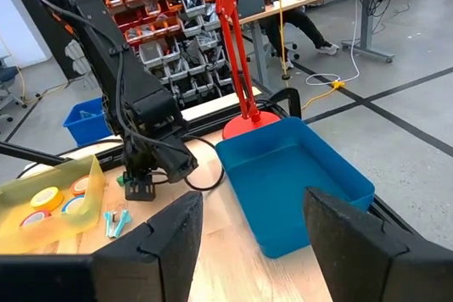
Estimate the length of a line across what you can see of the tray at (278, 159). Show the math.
Physical size ~ 19.8 cm
Opposite edges: (240, 204), (342, 157)
Size in the image = sqrt((342 - 240)**2 + (204 - 157)**2) = 112 px
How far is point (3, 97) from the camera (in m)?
4.320
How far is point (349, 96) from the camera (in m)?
2.354
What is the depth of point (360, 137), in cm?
188.4
